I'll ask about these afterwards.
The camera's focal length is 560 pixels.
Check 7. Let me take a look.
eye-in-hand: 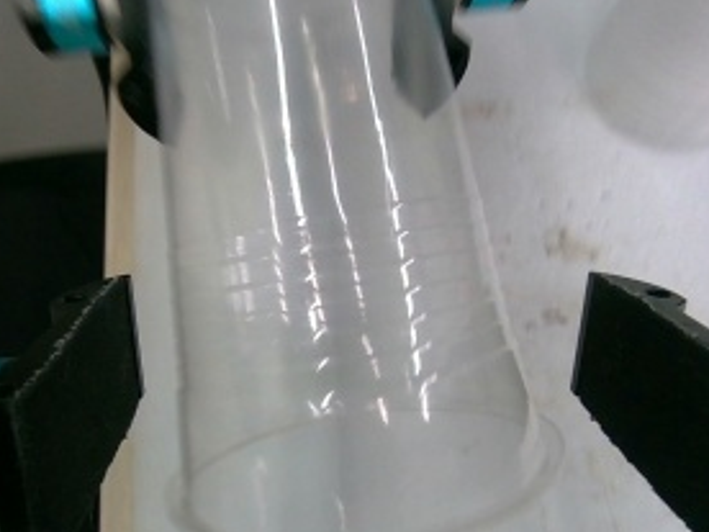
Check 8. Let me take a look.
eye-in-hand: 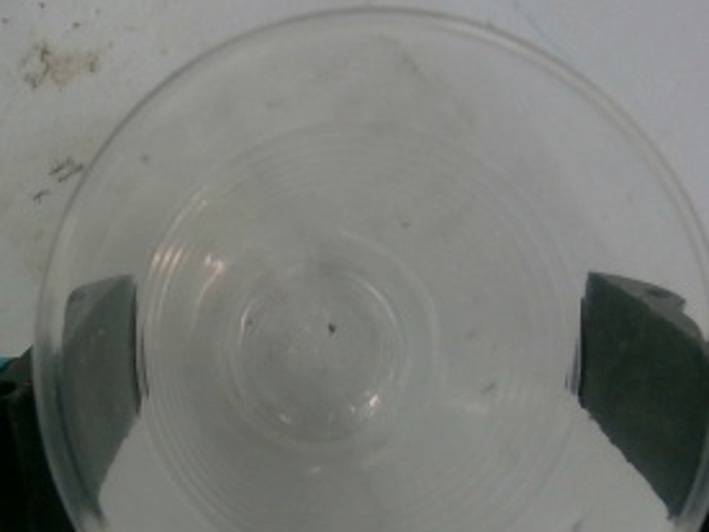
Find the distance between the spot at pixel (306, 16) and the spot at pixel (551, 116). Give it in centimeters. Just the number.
7.3
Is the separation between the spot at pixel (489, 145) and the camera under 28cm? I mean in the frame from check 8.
Yep
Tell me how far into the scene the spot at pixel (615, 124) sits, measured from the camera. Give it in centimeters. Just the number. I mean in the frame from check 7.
24.7
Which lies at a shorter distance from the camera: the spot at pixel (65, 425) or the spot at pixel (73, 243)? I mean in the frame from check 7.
spot at pixel (65, 425)
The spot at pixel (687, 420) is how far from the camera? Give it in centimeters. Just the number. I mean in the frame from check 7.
7.8
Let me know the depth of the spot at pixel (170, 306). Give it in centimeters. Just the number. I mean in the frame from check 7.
21.3
